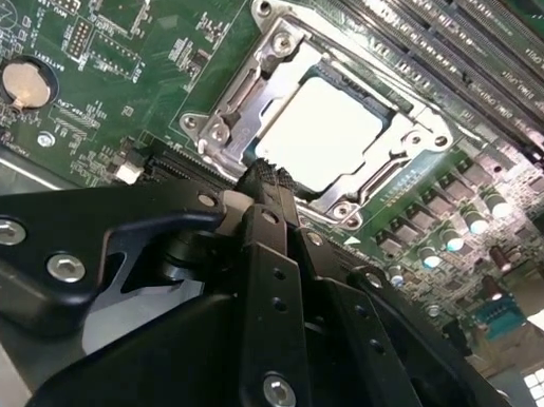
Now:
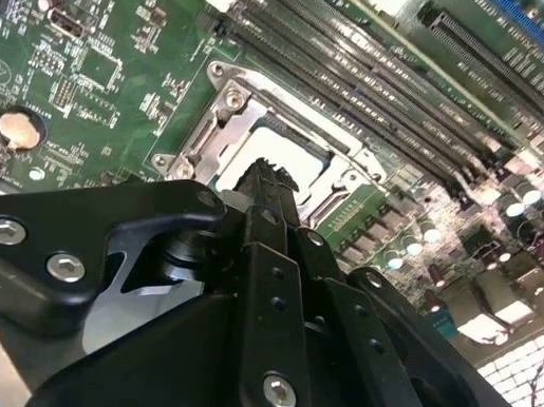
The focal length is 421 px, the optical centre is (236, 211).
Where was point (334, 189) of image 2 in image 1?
[391, 155]
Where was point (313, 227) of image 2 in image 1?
[361, 202]
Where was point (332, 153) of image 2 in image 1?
[393, 110]
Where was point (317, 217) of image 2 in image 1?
[369, 190]
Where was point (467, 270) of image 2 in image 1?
[534, 252]
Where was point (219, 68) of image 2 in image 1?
[265, 5]
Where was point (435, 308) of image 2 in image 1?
[497, 296]
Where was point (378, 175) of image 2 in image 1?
[444, 138]
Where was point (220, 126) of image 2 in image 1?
[264, 77]
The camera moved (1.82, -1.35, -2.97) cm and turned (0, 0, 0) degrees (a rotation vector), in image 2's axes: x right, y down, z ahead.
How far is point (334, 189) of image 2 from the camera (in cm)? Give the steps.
In image 1: (391, 155)
Lens distortion: small
With the camera's turn undone = (391, 155) rotated by (0, 0, 0) degrees = (391, 155)
Shift in x = 391 - 334 = 57 px
Pixels from centre = 391 - 236 = 155 px
Depth = (focal length * move right - pixels from centre * move ahead) / shift = (421 * 1.82 - 155 * (-2.97)) / 57 = (766.22 - (-460.35)) / 57 = 1226.57 / 57 = 21.5 cm
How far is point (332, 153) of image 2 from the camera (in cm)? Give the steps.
In image 1: (393, 110)
Lens distortion: small
With the camera's turn undone = (393, 110) rotated by (0, 0, 0) degrees = (393, 110)
Shift in x = 393 - 332 = 61 px
Pixels from centre = 393 - 236 = 157 px
Depth = (focal length * move right - pixels from centre * move ahead) / shift = (421 * 1.82 - 157 * (-2.97)) / 61 = (766.22 - (-466.29)) / 61 = 1232.51 / 61 = 20.2 cm
